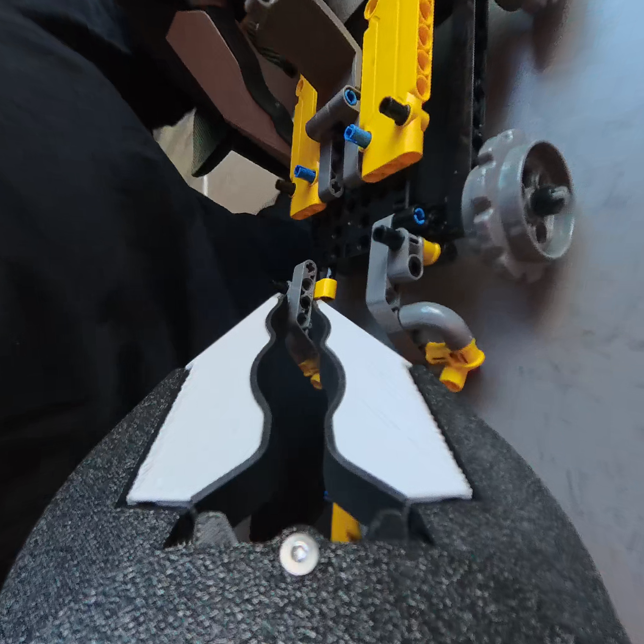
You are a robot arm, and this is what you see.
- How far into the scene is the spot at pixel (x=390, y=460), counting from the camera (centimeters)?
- 7.0 centimeters
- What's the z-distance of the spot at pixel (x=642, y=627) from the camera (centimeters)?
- 8.6 centimeters
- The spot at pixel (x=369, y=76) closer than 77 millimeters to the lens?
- no
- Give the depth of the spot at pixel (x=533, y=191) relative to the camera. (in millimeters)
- 96 millimeters
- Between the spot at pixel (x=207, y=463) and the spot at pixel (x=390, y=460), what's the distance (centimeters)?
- 3.7 centimeters
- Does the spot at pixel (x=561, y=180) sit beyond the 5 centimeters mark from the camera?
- yes
